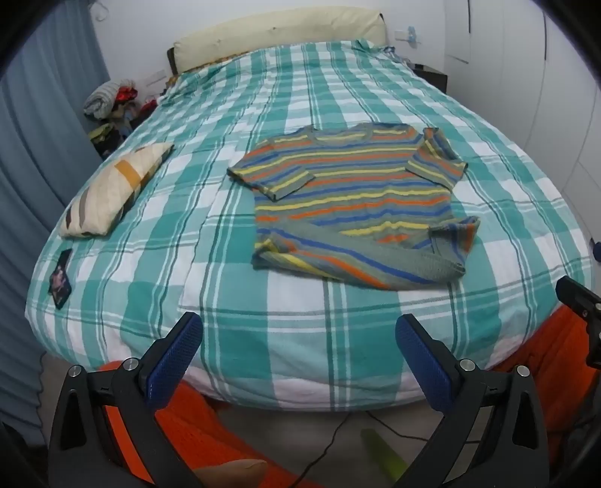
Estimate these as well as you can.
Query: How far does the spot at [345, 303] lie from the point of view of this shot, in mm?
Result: 278 mm
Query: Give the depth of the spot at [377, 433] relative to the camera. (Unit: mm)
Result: 467 mm
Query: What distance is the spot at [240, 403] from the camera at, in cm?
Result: 28.5 cm
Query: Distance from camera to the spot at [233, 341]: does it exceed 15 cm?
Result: yes
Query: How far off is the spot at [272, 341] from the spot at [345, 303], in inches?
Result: 4.0 in
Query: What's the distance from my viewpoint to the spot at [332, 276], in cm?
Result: 28.6 cm
